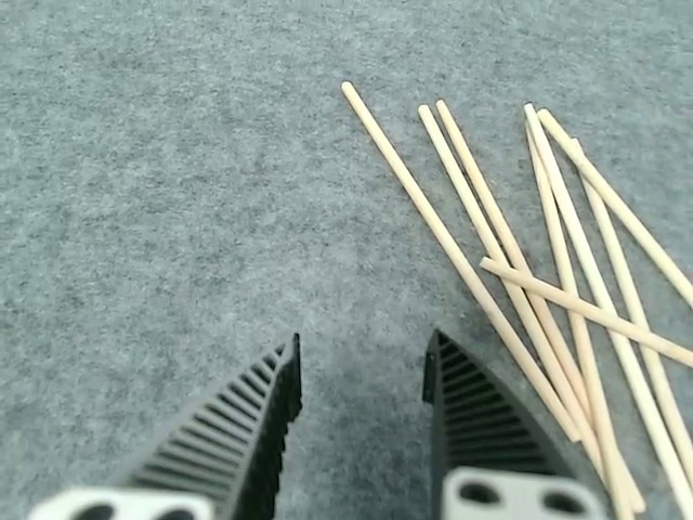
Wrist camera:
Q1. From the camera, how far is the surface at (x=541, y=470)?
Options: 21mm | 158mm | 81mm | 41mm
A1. 81mm

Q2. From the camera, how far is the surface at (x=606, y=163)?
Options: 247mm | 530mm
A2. 247mm

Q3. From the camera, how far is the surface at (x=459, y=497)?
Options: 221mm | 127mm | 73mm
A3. 73mm

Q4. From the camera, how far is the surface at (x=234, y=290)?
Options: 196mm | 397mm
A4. 196mm

